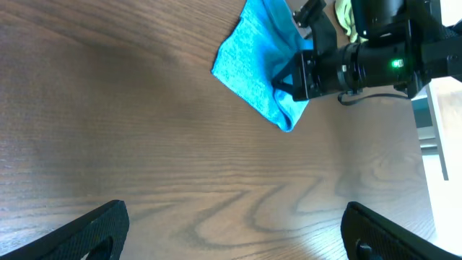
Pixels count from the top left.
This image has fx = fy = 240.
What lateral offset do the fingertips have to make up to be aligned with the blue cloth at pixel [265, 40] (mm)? 57 right
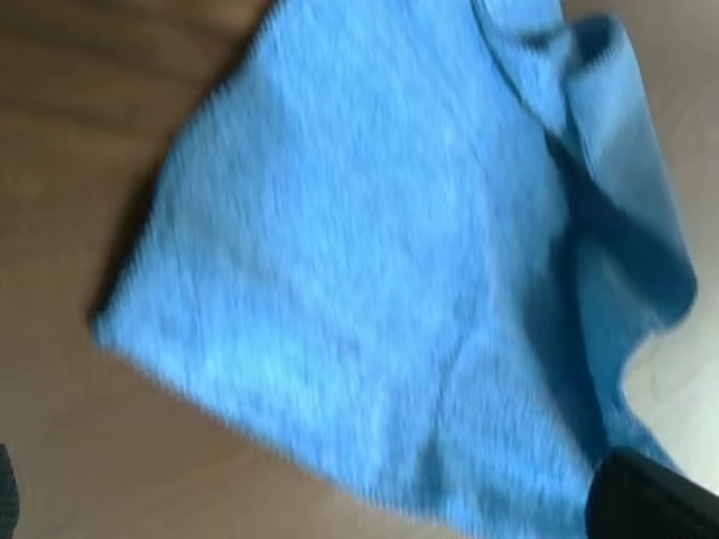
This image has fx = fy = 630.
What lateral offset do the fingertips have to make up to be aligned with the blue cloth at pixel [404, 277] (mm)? 38 right
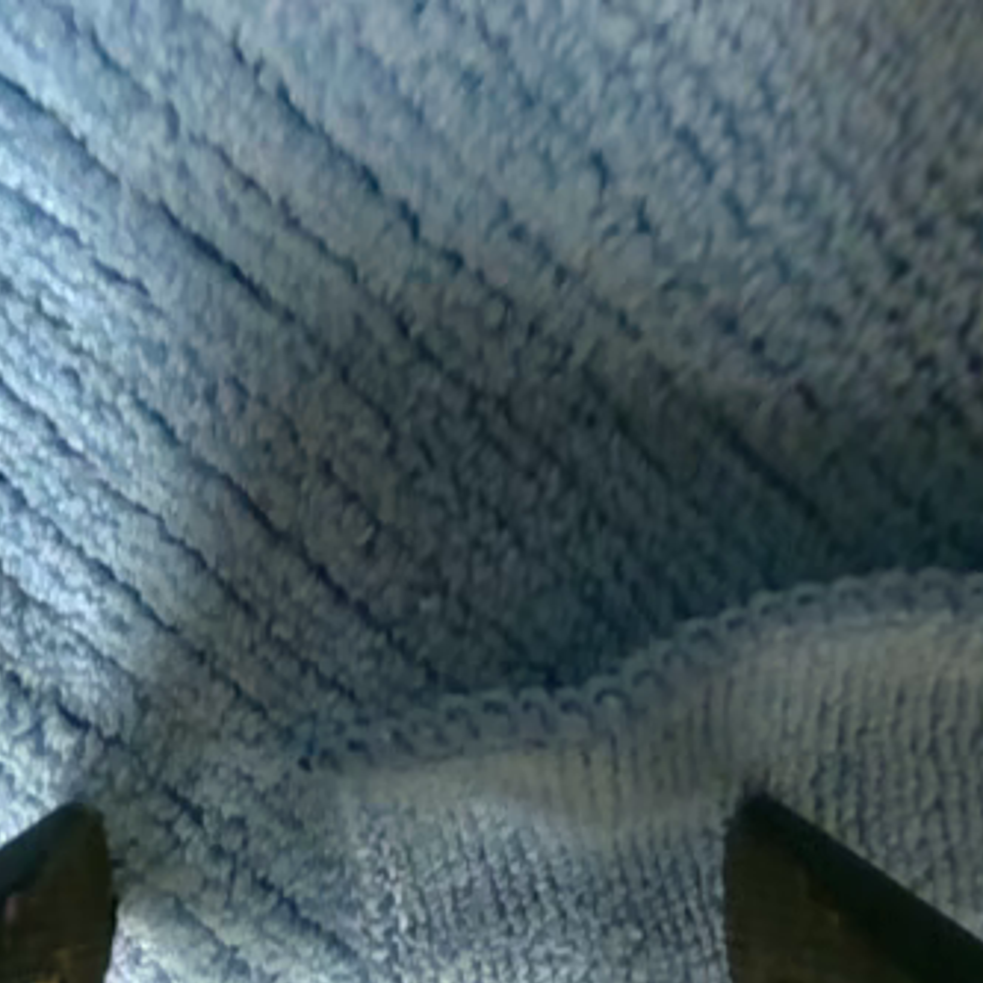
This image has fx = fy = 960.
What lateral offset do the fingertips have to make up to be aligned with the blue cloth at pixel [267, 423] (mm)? 12 left
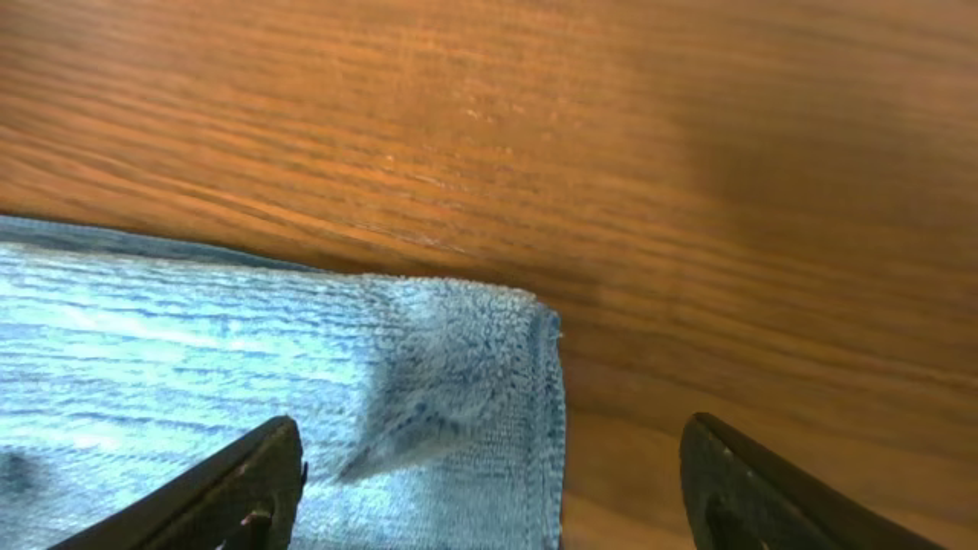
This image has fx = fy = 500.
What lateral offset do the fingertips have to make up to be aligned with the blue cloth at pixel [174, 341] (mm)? 83 left
